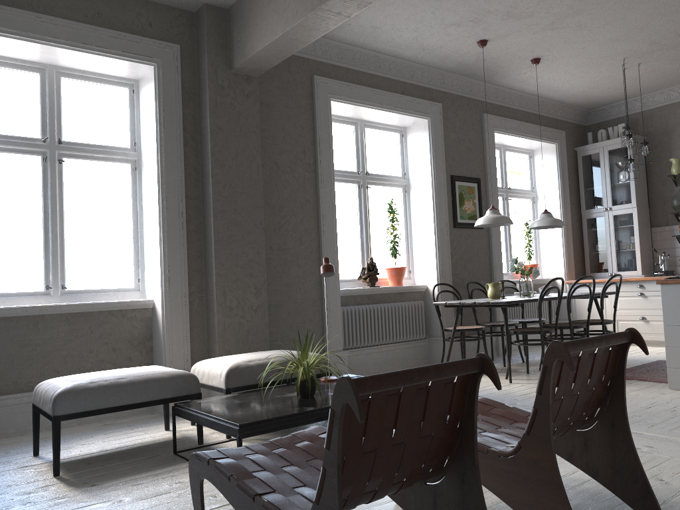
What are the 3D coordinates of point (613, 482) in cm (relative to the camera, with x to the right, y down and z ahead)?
(96, 87, 226)

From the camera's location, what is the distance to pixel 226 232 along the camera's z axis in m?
4.79

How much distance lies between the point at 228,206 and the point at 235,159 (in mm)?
412

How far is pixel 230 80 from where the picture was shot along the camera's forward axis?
491 cm

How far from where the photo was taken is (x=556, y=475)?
1901 millimetres

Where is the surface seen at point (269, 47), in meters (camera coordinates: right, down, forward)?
(-0.73, -1.58, 4.48)

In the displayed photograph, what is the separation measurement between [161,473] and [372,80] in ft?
14.6

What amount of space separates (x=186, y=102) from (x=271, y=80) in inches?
34.9

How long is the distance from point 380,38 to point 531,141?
3178 millimetres

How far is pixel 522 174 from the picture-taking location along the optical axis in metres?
14.3

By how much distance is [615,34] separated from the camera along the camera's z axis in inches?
231

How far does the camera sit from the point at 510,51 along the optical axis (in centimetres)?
617

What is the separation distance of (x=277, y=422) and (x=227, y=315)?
77.3 inches

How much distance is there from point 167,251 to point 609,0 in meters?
4.32

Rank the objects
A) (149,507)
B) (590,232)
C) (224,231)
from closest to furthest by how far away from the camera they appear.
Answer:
(149,507)
(224,231)
(590,232)

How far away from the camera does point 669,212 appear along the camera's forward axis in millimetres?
7846

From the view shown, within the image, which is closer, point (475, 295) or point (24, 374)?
point (24, 374)

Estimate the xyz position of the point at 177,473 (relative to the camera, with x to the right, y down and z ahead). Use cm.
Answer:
(-98, 113, 306)

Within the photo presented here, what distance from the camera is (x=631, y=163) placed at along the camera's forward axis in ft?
22.3

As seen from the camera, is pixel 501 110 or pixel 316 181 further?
pixel 501 110

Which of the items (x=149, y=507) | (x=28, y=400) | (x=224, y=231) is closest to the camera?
(x=149, y=507)

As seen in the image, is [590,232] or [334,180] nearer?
[334,180]

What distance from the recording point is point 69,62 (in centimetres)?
454
